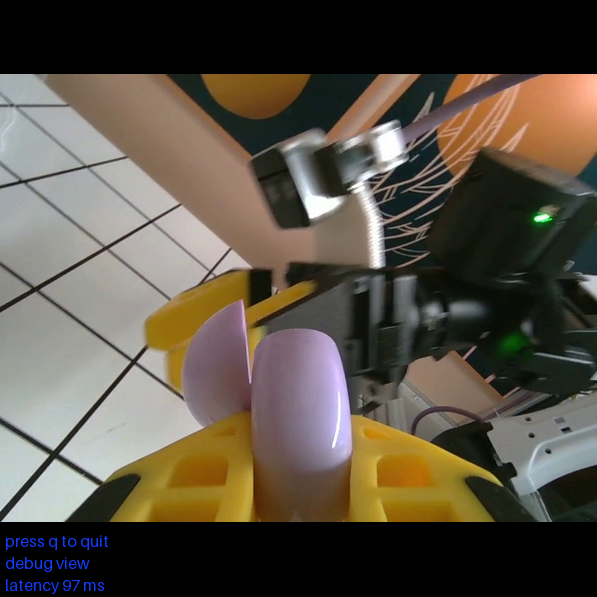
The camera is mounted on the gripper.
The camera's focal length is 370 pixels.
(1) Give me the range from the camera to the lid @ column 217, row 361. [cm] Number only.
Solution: 9.1
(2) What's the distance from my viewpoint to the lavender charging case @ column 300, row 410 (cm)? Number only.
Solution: 6.7
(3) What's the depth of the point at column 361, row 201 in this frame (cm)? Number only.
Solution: 17.5
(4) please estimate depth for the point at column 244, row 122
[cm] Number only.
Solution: 56.9
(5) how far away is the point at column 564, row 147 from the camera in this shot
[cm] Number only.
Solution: 52.0
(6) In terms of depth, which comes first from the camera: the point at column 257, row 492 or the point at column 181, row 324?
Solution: point at column 257, row 492
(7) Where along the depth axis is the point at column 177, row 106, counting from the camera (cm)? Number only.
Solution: 56.8
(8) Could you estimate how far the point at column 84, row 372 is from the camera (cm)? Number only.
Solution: 29.1
